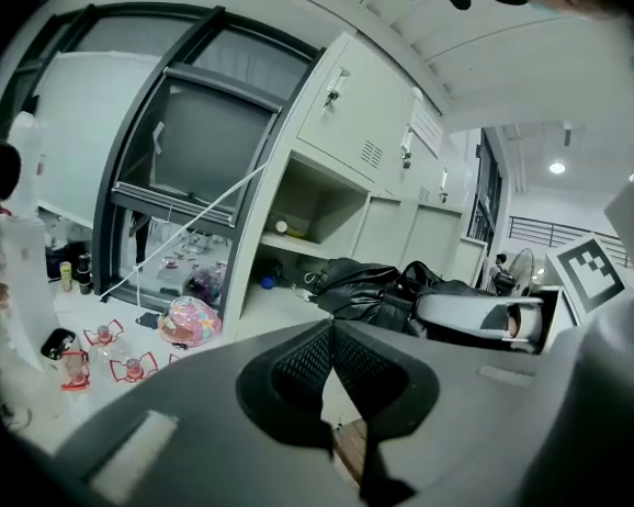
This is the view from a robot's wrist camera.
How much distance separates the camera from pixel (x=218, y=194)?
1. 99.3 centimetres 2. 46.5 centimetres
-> 1.
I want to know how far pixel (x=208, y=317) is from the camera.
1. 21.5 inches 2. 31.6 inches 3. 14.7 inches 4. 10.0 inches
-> 2.
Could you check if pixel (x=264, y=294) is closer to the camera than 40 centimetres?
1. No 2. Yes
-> 1.
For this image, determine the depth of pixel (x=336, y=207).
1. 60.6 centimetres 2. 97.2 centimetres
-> 1.
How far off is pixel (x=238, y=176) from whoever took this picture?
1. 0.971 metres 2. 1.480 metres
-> 1.
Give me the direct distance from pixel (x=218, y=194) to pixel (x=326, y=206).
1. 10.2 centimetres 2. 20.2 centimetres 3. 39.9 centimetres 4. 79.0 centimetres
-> 4.
